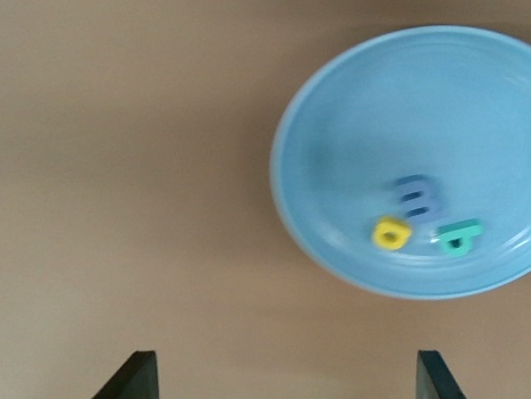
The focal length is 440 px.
Determine whether the blue plate located at (x=465, y=109) is positioned to the right of the gripper in the frame.
yep
The blue plate located at (x=465, y=109) — how far ahead of the fingertips along the approach axis? Use millimetres. Reply in plain English.
Counting only the direction the gripper points, the blue plate located at (x=465, y=109) is ahead of the jaw tips by 110 mm.
